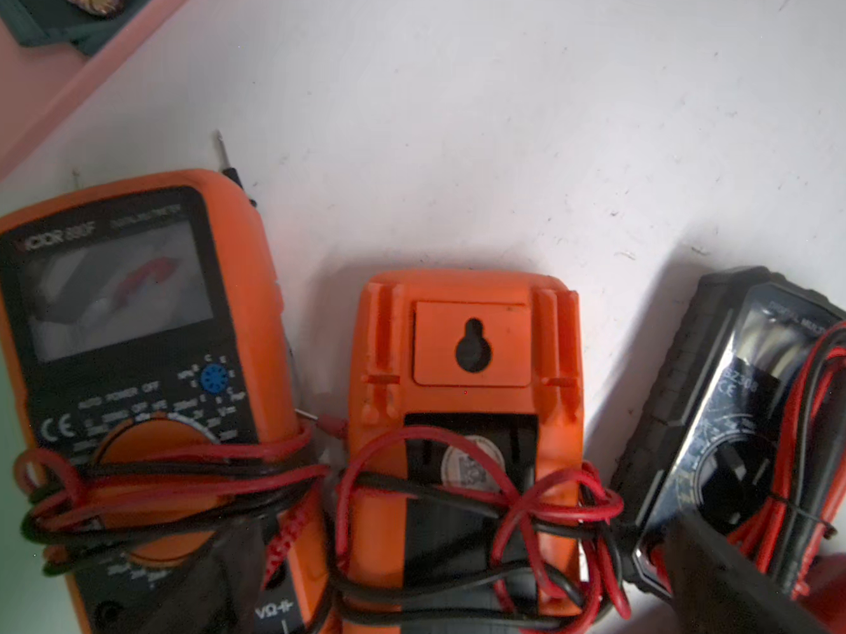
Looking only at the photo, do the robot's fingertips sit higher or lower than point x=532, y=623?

higher

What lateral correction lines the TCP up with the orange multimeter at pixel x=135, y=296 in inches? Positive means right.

-4.1

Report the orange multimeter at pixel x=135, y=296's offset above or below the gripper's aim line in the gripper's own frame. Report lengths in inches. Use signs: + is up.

+1.0

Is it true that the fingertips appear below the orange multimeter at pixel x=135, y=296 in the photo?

yes

